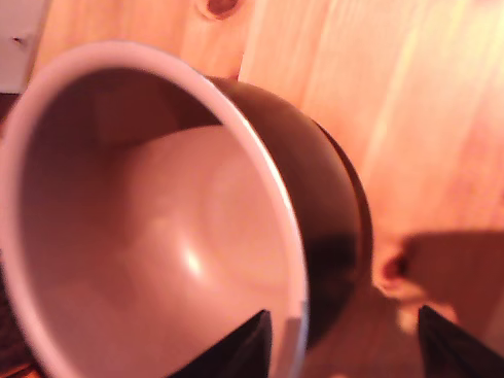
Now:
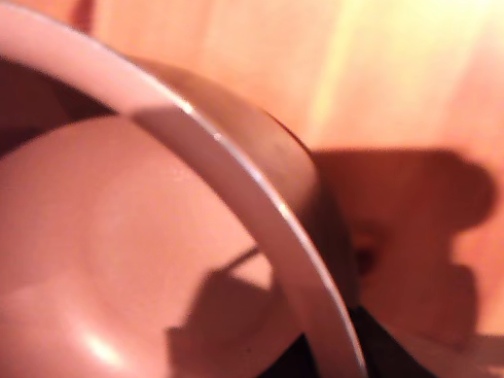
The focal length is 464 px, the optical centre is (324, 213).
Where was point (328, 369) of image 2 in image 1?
on the gripper
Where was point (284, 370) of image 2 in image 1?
on the gripper
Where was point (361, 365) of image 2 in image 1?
on the gripper
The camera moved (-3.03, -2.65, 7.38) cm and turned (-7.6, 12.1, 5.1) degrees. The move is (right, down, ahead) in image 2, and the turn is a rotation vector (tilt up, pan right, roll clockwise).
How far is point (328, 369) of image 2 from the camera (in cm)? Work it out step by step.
In image 1: it moves with the camera, so can't triangulate
Depth by eye ≈ 9.5 cm
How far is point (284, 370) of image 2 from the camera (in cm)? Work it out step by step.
In image 1: it moves with the camera, so can't triangulate
Depth by eye ≈ 9.4 cm
